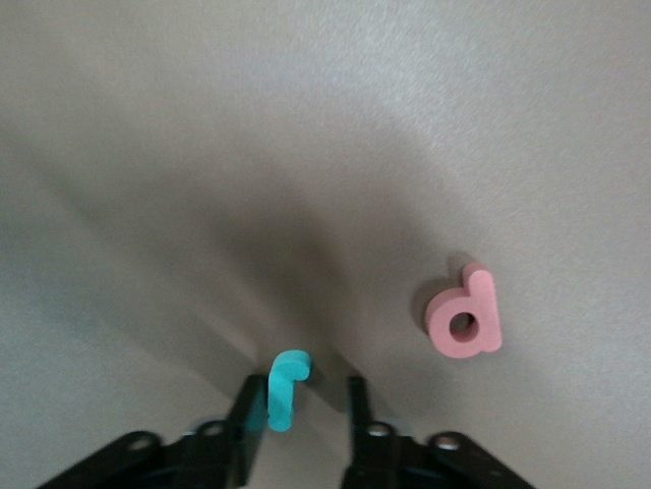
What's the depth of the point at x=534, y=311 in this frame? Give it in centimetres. 14 centimetres
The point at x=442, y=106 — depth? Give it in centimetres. 12 centimetres
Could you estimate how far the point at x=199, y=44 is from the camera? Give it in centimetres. 12 centimetres
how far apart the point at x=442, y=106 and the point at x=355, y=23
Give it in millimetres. 37 millimetres
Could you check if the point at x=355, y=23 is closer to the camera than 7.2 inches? yes
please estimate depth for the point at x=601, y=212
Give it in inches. 5 inches
